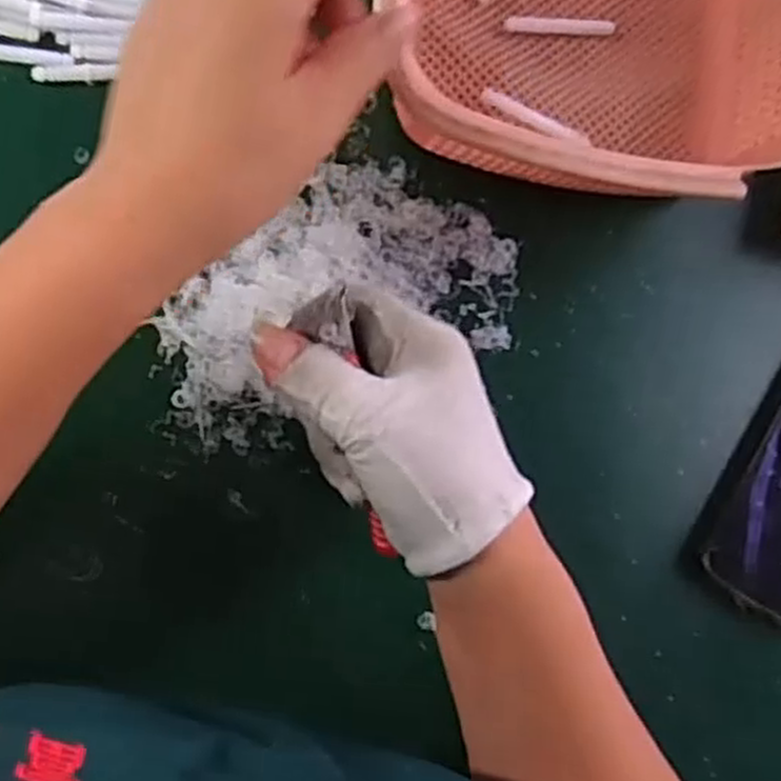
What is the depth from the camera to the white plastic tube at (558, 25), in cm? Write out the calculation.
Edges: (501, 25), (616, 30)
True size parallel to the image plane ≈ 5.8 cm
Size in pixels = sqrt((616 - 501)^2 + (30 - 25)^2) = 115 px
Focal length ≈ 840 px
Depth = focal length * true size / size in pixels = 840 * 5.8 / 115 = 42.4 cm
